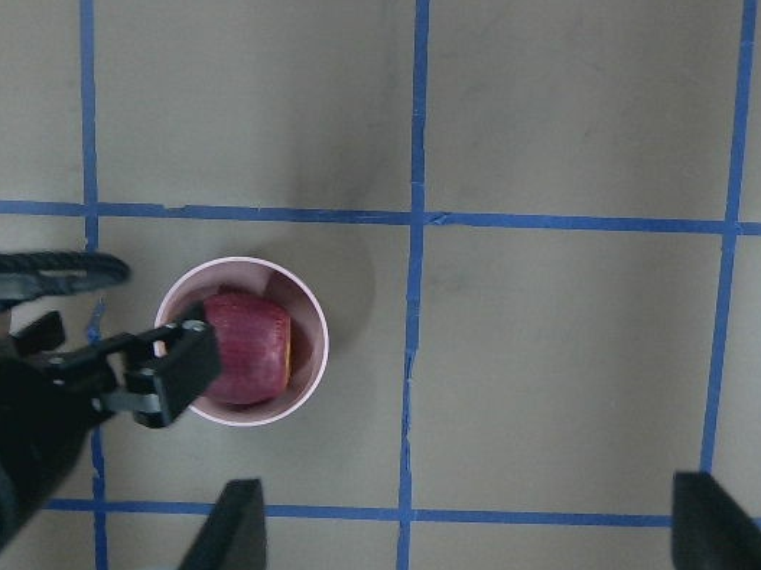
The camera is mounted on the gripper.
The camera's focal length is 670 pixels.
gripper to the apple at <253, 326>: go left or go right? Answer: Left
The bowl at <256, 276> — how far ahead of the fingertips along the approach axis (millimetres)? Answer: Approximately 341 millimetres
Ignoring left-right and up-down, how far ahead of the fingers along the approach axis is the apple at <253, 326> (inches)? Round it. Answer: Approximately 12 inches
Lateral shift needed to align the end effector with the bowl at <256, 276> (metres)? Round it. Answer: Left by 0.13 metres
